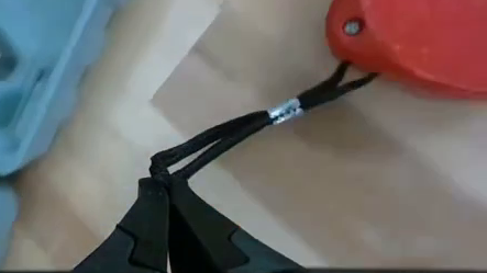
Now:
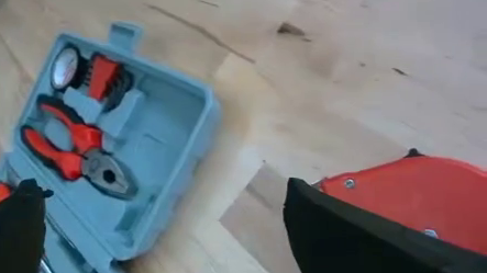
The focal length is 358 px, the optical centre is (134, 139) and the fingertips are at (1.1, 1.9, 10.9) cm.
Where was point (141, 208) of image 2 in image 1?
[25, 91]
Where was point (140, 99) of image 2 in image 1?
out of view
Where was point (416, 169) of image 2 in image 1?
out of view
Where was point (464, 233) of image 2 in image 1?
out of view
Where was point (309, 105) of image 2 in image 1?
out of view
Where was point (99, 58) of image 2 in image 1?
out of view
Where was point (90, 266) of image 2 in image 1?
out of view
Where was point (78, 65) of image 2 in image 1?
out of view
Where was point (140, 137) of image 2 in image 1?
out of view
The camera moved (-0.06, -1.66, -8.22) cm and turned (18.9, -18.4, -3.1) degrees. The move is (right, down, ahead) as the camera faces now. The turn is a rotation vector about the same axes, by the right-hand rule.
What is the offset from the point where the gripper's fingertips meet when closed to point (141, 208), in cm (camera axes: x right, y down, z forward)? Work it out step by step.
Match in image 1: (25, 91)
Lens distortion: small
Corrected for the turn = (25, 91) rotated by (-18.9, 18.4, 3.1) degrees = (143, 208)
Disparity in x = 143 − 141 = 2 px, too small to triangulate
Depth by eye ≈ 23.4 cm
Right of the camera = (x − centre x) × depth / focal length = (141 − 134) × 23.4 / 358 = 0.5 cm
Down from the camera = (y − centre y) × depth / focal length = (208 − 139) × 23.4 / 358 = 4.5 cm
From the fingertips = (right, down, depth) − fingertips = (0.5, 4.5, 23.4) − (1.1, 1.9, 10.9) = (-0.6, 2.6, 12.5) cm
Would the fingertips close on that exact spot? no
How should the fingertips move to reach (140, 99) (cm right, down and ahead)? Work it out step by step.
Match in image 1: out of view, so can't triangulate
Depth by eye ≈ 26.1 cm
Right of the camera = (x − centre x) × depth / focal length = (140 − 134) × 26.1 / 358 = 0.4 cm
Down from the camera = (y − centre y) × depth / focal length = (99 − 139) × 26.1 / 358 = -2.9 cm
From the fingertips = (right, down, depth) − fingertips = (0.4, -2.9, 26.1) − (1.1, 1.9, 10.9) = (-0.7, -4.8, 15.2) cm
Would the fingertips close on that exact spot? no
